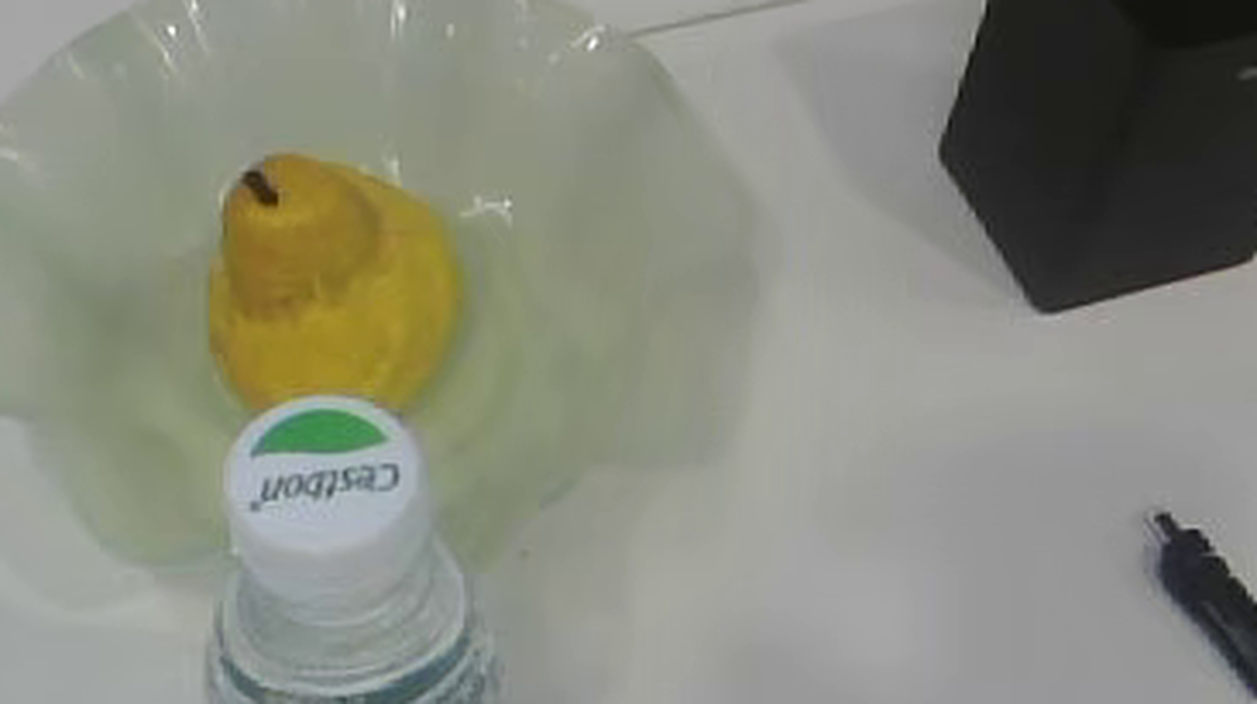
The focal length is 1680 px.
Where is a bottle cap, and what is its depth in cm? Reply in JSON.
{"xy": [327, 499], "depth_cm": 26.0}
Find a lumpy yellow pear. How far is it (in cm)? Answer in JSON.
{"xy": [334, 283], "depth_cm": 43.0}
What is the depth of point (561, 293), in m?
0.500
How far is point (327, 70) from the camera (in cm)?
50.7
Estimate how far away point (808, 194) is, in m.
0.532
